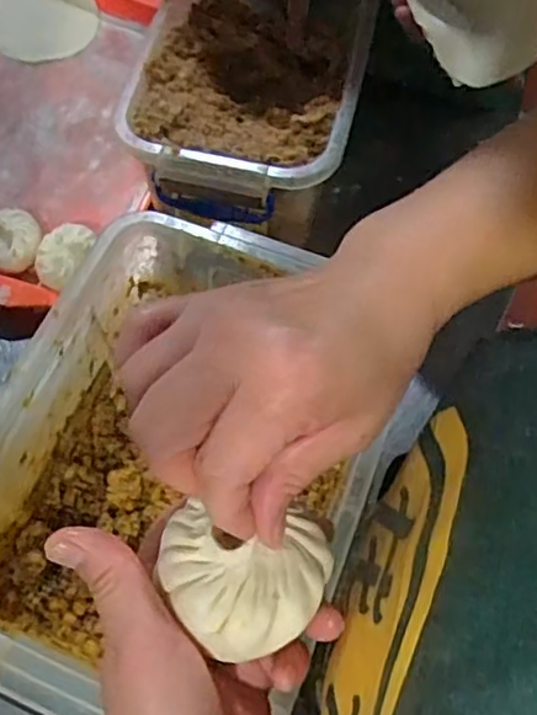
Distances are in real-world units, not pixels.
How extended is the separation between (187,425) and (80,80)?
60.0 centimetres

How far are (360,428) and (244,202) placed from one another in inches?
12.96

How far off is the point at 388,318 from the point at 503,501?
0.280ft

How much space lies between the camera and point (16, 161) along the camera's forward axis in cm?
68.7

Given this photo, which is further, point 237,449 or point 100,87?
point 100,87

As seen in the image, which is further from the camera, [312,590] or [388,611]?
[312,590]

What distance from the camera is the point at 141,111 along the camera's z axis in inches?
21.84

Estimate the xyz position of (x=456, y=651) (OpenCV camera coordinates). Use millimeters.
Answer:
(52, 82, 203)

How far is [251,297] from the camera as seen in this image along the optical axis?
264 millimetres

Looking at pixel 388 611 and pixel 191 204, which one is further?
pixel 191 204

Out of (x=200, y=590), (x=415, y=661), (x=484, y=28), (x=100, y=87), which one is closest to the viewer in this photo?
(x=415, y=661)

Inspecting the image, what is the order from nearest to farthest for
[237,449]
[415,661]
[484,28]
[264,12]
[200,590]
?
[415,661]
[237,449]
[200,590]
[484,28]
[264,12]

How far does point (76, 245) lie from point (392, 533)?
43.8 cm

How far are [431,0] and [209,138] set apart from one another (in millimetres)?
204

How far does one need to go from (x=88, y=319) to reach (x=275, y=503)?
0.255 meters

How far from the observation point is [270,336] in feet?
0.801

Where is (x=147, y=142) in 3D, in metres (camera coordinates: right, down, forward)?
(-0.095, -0.169, 0.544)

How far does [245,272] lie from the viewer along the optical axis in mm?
484

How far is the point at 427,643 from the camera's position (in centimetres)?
21.5

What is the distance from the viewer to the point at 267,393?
23.6 centimetres

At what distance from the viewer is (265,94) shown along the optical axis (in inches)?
26.59

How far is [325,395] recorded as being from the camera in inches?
9.54

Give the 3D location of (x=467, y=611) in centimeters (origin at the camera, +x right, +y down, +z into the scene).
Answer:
(5.7, 7.2, 20.8)
